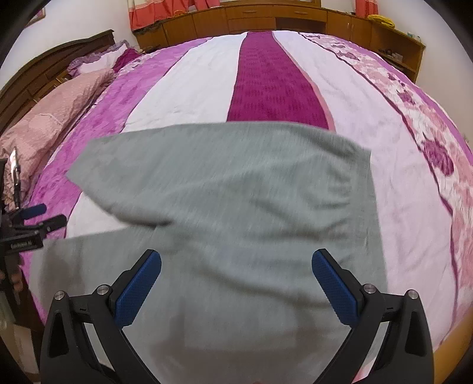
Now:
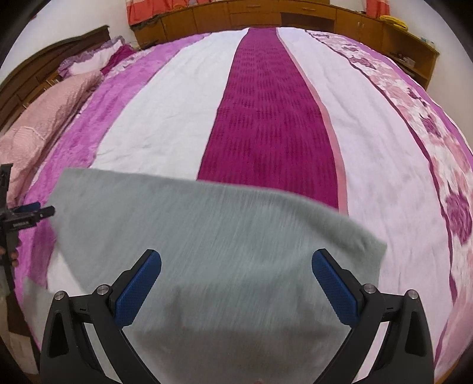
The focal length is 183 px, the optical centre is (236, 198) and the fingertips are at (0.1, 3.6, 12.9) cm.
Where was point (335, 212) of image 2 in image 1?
[328, 131]
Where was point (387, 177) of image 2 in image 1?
[365, 120]
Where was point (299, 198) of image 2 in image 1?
[302, 125]
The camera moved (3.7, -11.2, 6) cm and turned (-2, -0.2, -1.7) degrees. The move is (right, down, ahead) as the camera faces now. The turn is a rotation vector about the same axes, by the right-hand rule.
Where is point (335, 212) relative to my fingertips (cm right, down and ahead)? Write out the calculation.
In image 1: (328, 131)
Lens distortion: too large to triangulate
Estimated depth ≈ 16.1 cm
Right of the camera ≈ 9.7 cm
Down from the camera ≈ 1.3 cm
From the fingertips = (right, down, depth) − fingertips = (9.7, 1.3, 16.1) − (0.1, 3.6, 12.9) = (9.6, -2.3, 3.2) cm
Is that point where the fingertips would close? no
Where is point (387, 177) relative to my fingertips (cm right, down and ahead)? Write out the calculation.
In image 1: (365, 120)
Lens distortion: too large to triangulate
Estimated depth ≈ 18.2 cm
Right of the camera ≈ 20.4 cm
Down from the camera ≈ -2.9 cm
From the fingertips = (right, down, depth) − fingertips = (20.4, -2.9, 18.2) − (0.1, 3.6, 12.9) = (20.3, -6.5, 5.3) cm
Is that point where the fingertips would close? no
